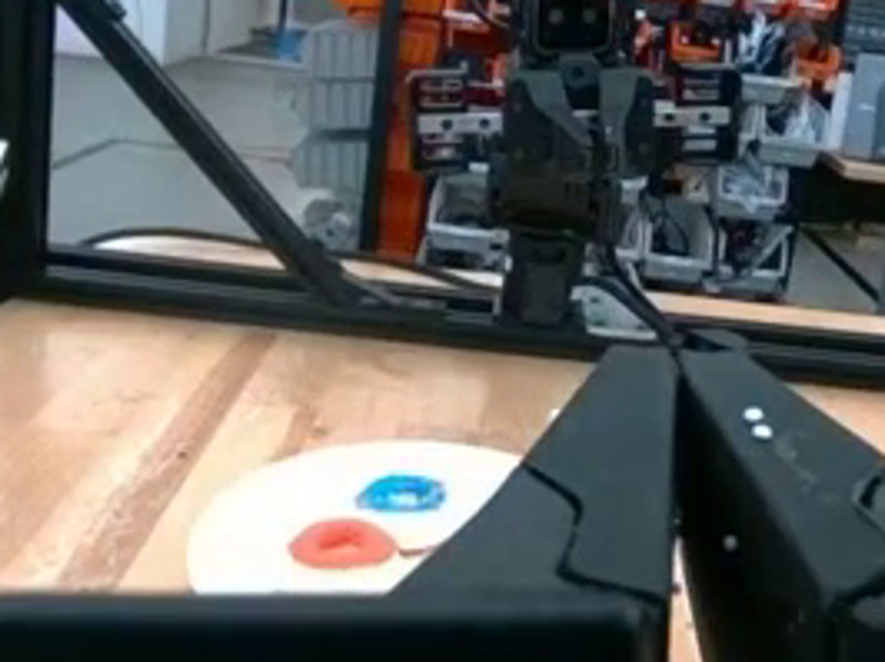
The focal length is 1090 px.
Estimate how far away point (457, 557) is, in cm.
6.3
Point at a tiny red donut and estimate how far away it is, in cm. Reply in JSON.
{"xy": [341, 543], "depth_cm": 44.1}
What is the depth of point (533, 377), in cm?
69.6
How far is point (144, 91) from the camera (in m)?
0.686
